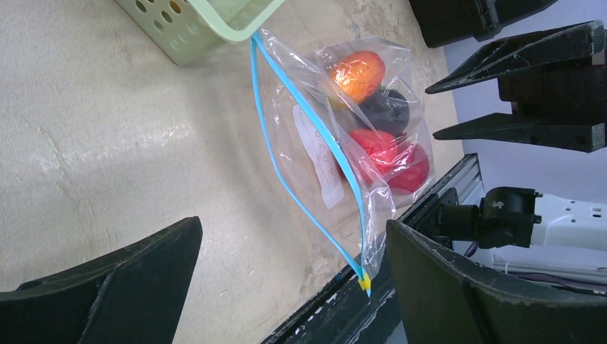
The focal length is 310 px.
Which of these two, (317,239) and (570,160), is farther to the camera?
(570,160)

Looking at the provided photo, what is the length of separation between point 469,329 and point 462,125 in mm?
273

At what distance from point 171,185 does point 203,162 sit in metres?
0.03

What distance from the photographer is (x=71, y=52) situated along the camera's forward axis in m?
0.19

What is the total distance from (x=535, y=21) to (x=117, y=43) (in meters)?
0.74

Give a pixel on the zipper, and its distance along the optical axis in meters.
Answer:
(364, 282), 0.288 meters

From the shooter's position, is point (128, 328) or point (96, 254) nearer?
point (128, 328)

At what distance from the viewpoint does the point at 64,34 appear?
0.19 meters

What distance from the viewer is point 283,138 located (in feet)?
1.04

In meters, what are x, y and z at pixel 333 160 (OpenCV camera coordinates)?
(0.032, -0.016, 0.372)

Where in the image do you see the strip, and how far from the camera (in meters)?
[323, 168], 0.358 meters

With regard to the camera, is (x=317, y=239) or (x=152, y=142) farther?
(x=317, y=239)

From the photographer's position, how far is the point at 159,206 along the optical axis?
0.23 m

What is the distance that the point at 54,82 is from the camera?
0.19 m

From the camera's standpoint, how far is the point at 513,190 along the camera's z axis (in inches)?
18.54

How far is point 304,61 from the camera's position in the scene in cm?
25.3

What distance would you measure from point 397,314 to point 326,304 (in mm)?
151

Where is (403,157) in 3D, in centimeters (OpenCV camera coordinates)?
(10.9, -1.8, 35.3)

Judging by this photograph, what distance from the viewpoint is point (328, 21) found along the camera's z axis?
386 mm
